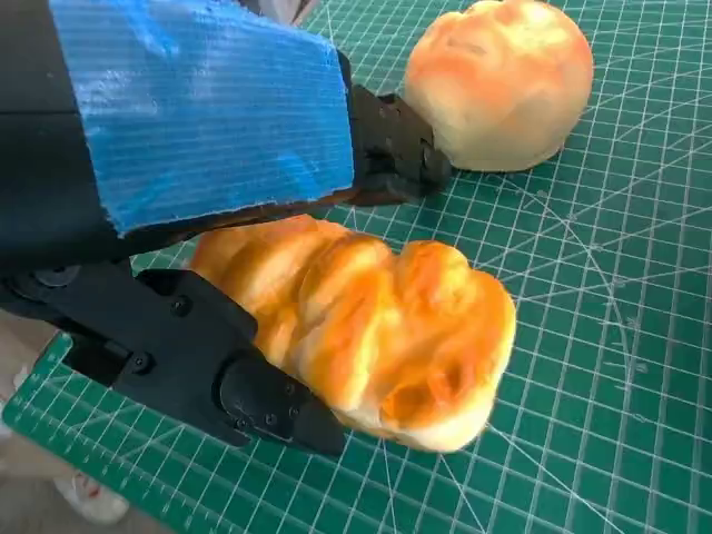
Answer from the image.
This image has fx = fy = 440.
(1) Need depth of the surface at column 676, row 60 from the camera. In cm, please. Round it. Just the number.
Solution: 21
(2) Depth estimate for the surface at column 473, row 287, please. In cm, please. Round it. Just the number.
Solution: 11
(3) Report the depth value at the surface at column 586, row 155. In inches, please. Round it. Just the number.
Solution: 7
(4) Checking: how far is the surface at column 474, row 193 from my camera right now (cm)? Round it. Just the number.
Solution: 19
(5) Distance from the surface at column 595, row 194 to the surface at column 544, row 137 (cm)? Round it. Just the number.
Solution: 3
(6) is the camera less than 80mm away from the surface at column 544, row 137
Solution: No
